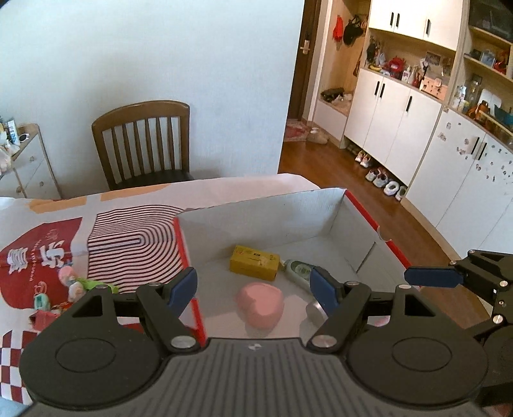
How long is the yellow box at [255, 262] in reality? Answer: Approx. 7.3 cm
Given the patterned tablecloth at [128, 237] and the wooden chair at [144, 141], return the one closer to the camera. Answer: The patterned tablecloth
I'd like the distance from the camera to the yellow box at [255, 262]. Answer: Approx. 35.3 cm
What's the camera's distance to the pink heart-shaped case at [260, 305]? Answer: Approx. 31.1 cm
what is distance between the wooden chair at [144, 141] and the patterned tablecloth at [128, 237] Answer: Approx. 82.6 cm
